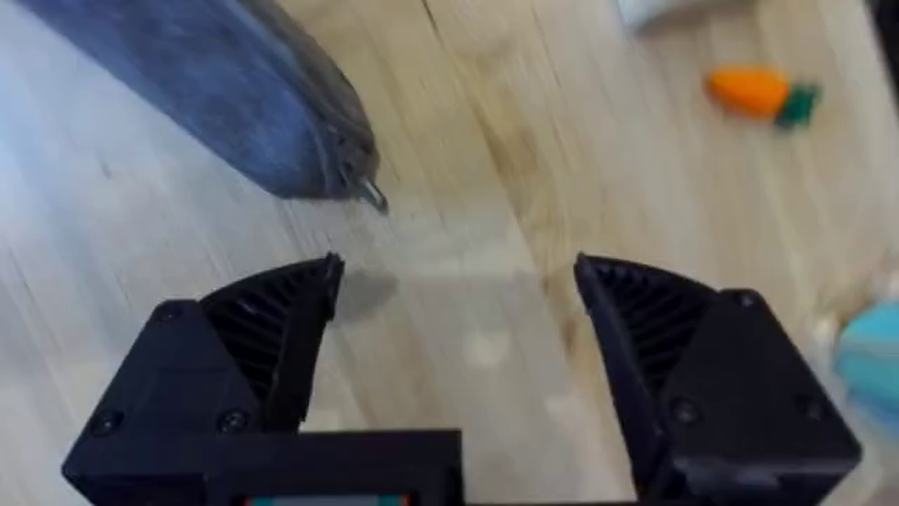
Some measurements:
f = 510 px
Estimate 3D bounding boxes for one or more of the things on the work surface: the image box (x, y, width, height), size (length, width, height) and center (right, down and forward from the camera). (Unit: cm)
1. orange toy carrot: [707, 66, 113, 62]; [7.7, 3.0, 2.6]; [21.7, -11.0, 35.8] cm

